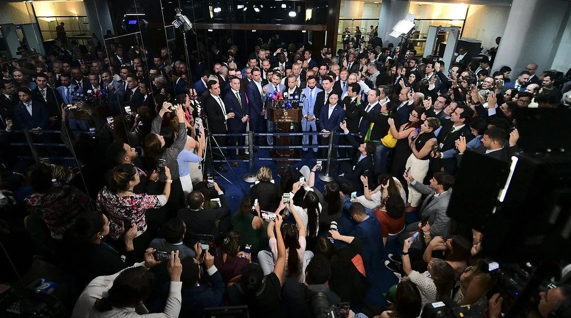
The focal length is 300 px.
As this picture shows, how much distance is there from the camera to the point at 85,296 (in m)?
1.94

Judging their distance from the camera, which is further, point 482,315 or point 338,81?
point 338,81

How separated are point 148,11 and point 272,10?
7544 millimetres

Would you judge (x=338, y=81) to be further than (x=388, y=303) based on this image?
Yes

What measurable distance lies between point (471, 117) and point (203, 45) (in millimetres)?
8080

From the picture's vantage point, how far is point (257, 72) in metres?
6.14

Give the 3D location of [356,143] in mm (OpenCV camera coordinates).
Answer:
(1261, -272, 5289)

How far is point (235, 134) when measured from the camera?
5.11 metres

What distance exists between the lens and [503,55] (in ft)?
29.9

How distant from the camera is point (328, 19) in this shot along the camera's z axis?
11578mm

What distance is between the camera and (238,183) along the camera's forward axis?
5.48 meters

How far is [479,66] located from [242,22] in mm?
8543

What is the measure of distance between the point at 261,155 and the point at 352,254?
3888 mm

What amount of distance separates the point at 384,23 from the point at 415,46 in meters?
3.49

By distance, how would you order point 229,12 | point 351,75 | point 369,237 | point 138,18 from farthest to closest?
point 229,12 → point 351,75 → point 138,18 → point 369,237

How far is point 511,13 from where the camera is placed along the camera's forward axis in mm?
8852

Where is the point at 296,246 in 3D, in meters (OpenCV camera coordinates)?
(0.11, 0.81, 2.74)

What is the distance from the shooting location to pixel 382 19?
52.8 feet

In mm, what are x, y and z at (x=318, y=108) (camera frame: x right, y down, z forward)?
(658, -1017, 6012)

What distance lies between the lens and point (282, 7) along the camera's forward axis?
1222cm

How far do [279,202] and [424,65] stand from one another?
6.19 metres

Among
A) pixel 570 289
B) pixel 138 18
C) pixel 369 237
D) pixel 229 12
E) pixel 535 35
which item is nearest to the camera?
pixel 570 289

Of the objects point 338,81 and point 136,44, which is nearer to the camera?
point 136,44
